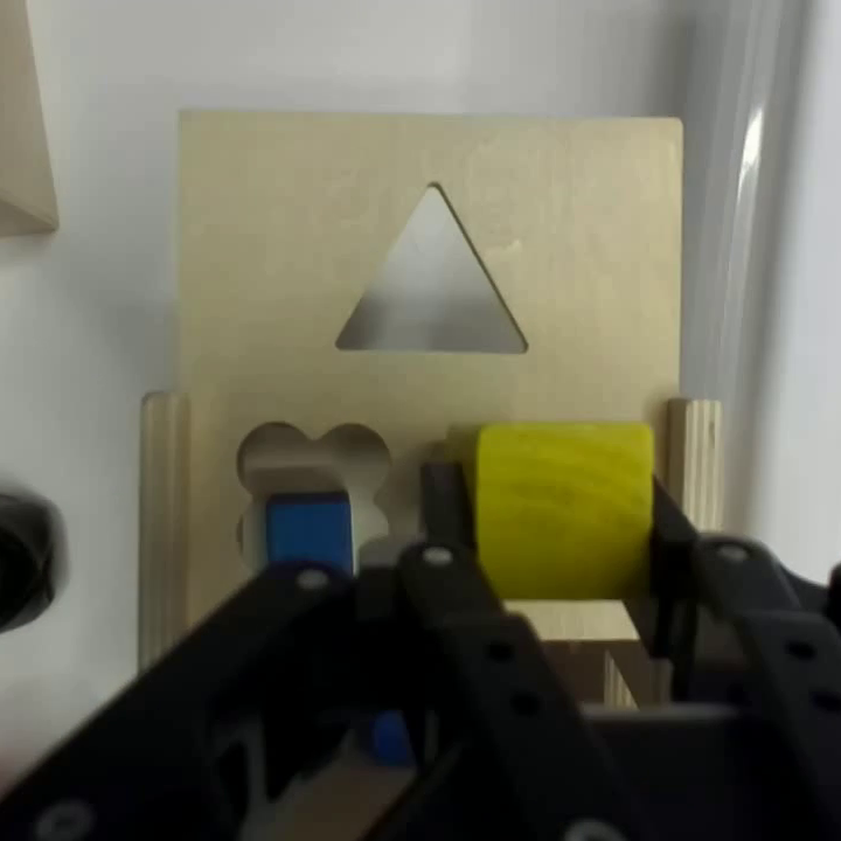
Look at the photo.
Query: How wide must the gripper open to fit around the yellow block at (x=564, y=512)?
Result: 30 millimetres
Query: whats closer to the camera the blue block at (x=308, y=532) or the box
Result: the box
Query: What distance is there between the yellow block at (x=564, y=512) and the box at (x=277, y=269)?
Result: 101 millimetres
